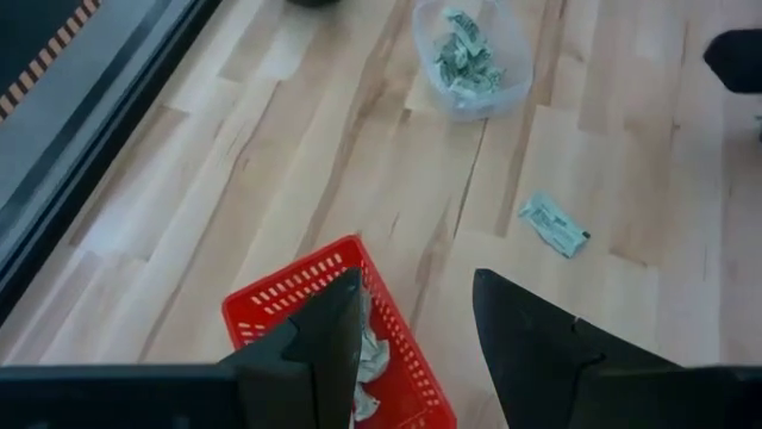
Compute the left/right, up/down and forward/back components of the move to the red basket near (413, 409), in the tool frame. right: 12 mm, then down: 183 mm, then forward: 130 mm
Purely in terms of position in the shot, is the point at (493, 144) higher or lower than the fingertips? higher
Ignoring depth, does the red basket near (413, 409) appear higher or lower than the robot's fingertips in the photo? lower
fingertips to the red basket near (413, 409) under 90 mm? no
